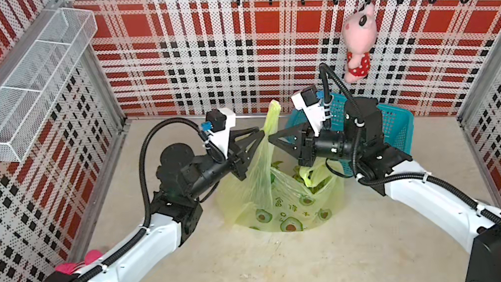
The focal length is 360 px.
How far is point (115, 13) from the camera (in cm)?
97.8
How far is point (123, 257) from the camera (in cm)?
50.3
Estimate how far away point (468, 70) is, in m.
1.13
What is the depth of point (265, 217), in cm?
88.9
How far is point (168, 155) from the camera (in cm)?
61.9
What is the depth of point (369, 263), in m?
0.92
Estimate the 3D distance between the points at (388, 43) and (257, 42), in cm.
38.7
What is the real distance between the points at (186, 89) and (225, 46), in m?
0.23
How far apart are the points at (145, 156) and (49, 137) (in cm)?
39.7
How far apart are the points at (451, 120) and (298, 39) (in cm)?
61.4
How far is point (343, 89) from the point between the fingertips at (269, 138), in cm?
23.0
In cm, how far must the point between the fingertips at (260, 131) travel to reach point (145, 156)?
23.0
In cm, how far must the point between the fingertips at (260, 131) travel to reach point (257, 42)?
41.7
